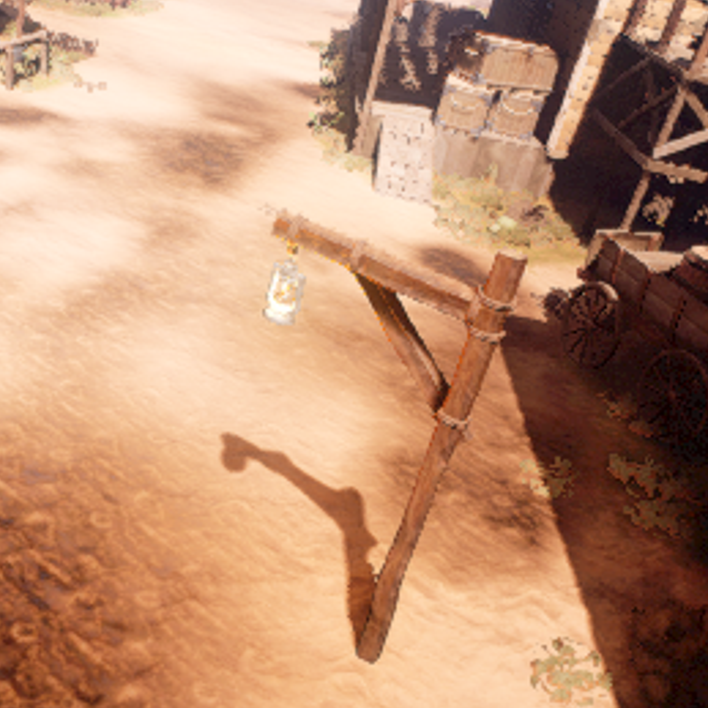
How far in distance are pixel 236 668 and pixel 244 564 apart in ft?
3.69

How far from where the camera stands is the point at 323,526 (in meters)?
7.99

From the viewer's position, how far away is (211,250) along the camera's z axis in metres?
13.0

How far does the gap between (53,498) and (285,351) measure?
4.03m

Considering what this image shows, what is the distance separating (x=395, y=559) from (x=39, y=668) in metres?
2.64

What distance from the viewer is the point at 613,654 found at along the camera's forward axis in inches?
294

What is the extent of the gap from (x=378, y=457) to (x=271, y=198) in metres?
7.57

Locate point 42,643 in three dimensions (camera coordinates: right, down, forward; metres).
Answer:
(-2.29, 2.12, 6.03)

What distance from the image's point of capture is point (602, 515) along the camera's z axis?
9264mm

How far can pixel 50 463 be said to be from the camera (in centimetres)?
782

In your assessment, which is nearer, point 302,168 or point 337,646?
point 337,646

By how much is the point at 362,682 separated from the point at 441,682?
0.65m

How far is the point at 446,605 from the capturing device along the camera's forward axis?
7.49 meters

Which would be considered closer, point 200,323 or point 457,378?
point 457,378

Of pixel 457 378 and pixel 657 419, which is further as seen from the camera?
pixel 657 419

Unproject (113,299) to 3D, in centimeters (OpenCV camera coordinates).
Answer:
(-309, -67, 1094)

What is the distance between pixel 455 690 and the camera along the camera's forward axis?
262 inches

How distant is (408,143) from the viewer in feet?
59.3

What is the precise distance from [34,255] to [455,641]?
763cm

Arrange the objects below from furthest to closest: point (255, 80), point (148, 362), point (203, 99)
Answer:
point (255, 80)
point (203, 99)
point (148, 362)

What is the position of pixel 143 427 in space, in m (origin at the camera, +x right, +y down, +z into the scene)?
(-2.16, 0.77, 8.67)

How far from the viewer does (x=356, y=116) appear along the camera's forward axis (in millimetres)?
18976

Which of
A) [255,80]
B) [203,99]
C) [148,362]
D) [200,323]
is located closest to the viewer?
[148,362]
